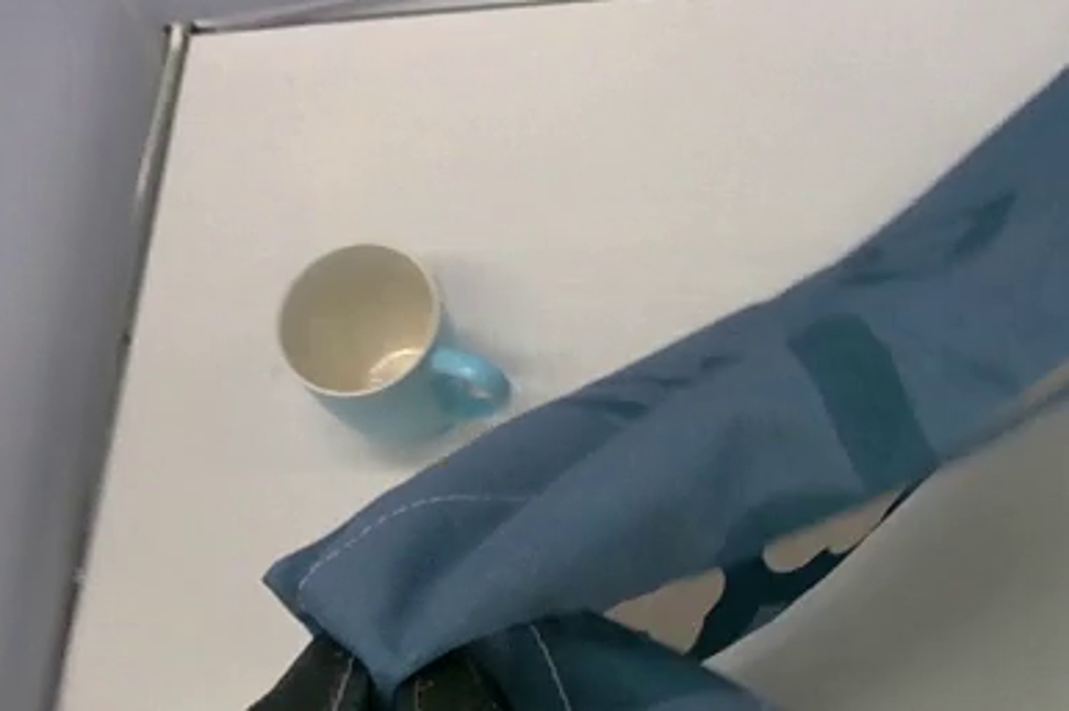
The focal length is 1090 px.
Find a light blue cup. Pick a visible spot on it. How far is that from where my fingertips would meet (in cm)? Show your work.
Where the fingertips would meet: at (397, 630), depth ≈ 14.9 cm
Light blue cup: at (366, 336), depth ≈ 55.8 cm
Forward = object depth - fingertip depth = 55.8 - 14.9 = 40.9 cm
Right of the fingertips ≈ -3.1 cm
Down from the fingertips ≈ -10.5 cm
Total distance = √(forward² + right² + down²) = √(40.9² + (-3.1)² + (-10.5)²) = 42.3 cm
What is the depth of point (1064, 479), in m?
0.516
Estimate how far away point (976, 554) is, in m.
0.516
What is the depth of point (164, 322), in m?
0.672
